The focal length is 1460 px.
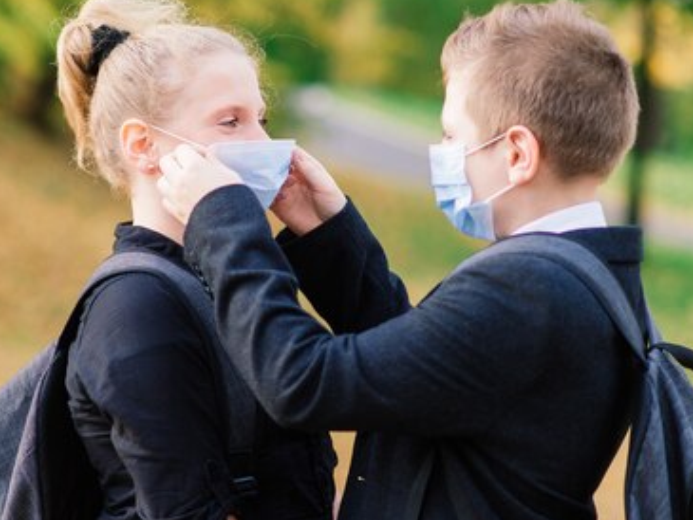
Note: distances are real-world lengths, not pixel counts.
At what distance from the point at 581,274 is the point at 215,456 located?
0.67 meters

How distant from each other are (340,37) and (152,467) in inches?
1390

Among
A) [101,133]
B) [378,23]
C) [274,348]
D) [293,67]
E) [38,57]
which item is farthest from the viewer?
[378,23]

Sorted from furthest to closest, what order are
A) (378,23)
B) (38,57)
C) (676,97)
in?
(676,97)
(378,23)
(38,57)

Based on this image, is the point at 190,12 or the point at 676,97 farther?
the point at 676,97

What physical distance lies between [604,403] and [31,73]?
19754 millimetres

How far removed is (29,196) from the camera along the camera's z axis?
20029mm

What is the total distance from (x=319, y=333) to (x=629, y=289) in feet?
1.85

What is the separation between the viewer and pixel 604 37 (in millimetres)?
2512

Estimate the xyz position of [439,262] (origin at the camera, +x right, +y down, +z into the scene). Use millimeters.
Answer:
(1426, 44, 22485)

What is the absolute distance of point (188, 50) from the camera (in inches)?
104

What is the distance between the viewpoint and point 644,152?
952 inches

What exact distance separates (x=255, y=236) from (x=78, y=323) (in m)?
0.40

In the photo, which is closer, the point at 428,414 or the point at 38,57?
the point at 428,414

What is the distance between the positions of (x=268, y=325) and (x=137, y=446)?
1.03 ft

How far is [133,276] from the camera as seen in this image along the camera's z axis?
2.47 meters

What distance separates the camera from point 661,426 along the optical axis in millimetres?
2296

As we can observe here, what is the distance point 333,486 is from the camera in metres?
2.72

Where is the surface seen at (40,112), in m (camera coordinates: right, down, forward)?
(-5.08, -2.45, 24.20)

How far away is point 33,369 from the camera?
264 cm

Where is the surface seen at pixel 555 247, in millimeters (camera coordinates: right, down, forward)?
(337, -20, 2368)

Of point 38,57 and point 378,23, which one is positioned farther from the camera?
point 378,23

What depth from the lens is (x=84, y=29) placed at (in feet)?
8.94
